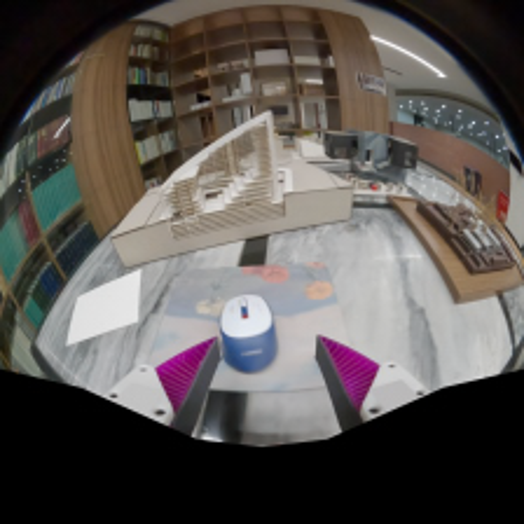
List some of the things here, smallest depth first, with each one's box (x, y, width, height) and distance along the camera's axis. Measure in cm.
- blue and white mouse: [220, 295, 56, 77], 21.9 cm
- floral mouse pad: [150, 262, 196, 131], 28.8 cm
- white paper sheet: [68, 269, 72, 77], 30.4 cm
- white architectural model: [164, 112, 121, 127], 41.3 cm

